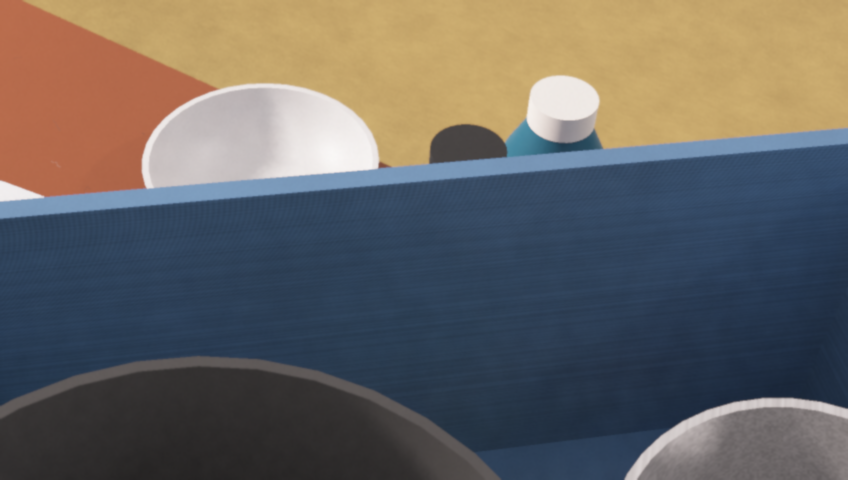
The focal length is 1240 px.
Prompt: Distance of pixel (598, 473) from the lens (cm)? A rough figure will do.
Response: Around 54 centimetres.

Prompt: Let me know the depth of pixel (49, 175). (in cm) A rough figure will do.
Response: That's 66 centimetres.

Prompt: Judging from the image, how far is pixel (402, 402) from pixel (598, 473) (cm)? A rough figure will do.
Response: 10 centimetres

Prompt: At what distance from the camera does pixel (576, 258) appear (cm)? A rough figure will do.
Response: Pixel (576, 258) sits about 46 centimetres away.

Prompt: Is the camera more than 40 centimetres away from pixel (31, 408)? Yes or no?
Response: no

